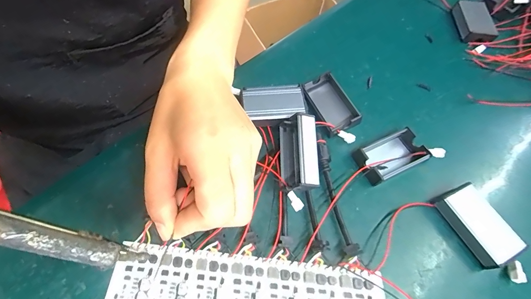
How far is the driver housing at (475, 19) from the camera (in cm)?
32.3
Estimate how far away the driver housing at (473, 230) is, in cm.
21.3
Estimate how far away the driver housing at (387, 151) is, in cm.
24.2
